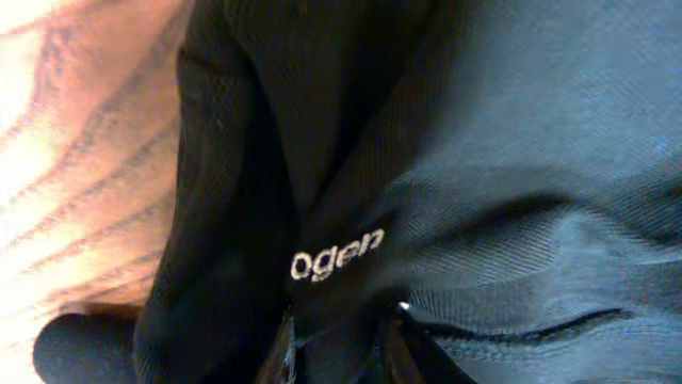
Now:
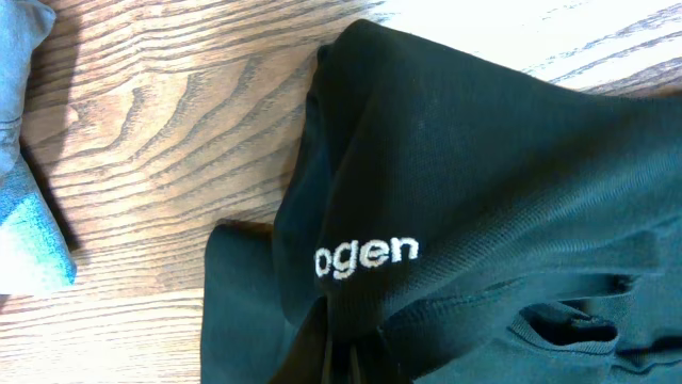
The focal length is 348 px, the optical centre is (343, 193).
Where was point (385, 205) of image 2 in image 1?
moved
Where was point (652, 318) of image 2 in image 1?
out of view
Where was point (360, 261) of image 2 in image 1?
moved
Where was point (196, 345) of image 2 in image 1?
out of view
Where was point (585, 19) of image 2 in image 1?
out of view
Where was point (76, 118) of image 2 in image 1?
out of view
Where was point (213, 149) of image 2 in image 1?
[27, 211]
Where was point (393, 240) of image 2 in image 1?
moved
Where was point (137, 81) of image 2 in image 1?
out of view
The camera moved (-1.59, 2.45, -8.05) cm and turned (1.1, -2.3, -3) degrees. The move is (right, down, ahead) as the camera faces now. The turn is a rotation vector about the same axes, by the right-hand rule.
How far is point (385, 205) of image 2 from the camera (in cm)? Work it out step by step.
Match in image 1: it moved, so can't triangulate
Depth by eye ≈ 9.0 cm
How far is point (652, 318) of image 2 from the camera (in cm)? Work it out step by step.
Match in image 1: out of view, so can't triangulate
Depth by eye ≈ 19.2 cm
